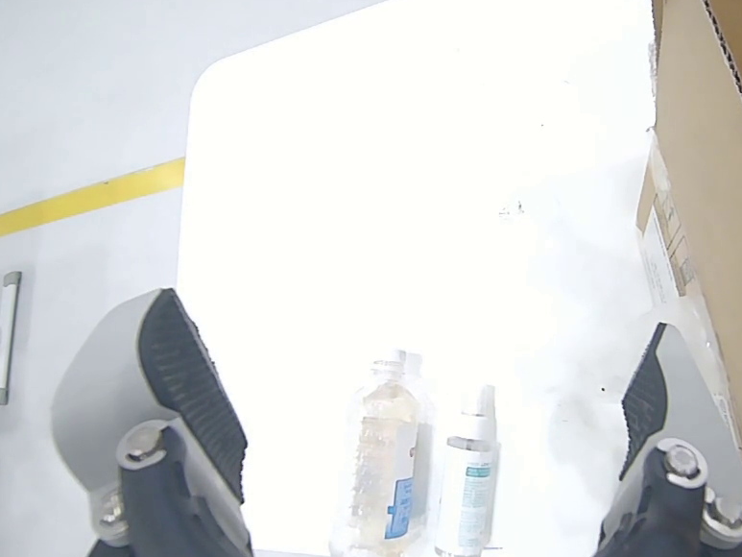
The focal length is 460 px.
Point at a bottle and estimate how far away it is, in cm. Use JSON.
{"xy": [375, 496], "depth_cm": 37.9}
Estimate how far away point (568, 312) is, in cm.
38.7
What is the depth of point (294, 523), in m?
0.450
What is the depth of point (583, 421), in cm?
37.4
